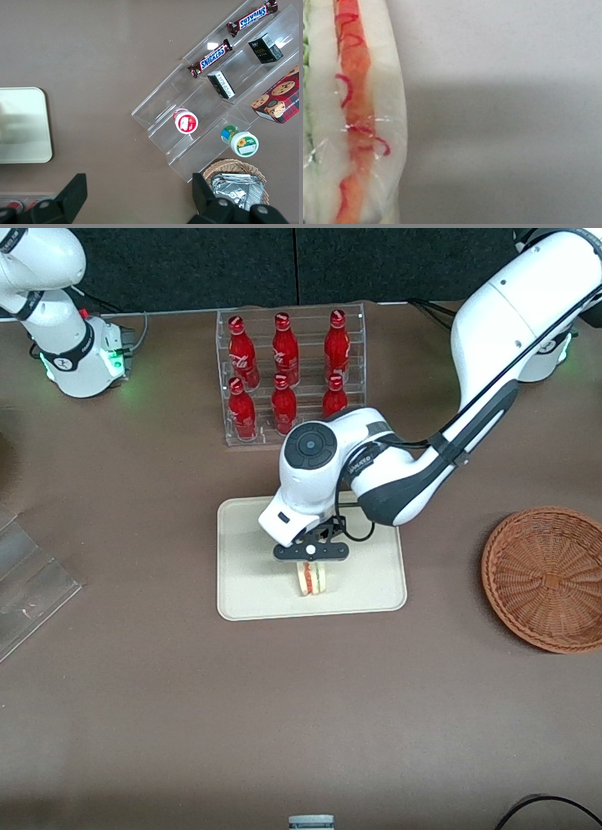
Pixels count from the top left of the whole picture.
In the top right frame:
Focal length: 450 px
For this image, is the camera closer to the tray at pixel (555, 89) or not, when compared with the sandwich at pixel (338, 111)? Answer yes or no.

No

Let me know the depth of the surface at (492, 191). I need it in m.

Approximately 0.254 m.

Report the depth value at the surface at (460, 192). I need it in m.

Its depth is about 0.250 m.

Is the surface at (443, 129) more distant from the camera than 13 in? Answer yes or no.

No

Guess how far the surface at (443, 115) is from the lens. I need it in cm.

Roughly 23.9 cm.

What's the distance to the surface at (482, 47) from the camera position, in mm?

The camera is 235 mm from the surface at (482, 47).

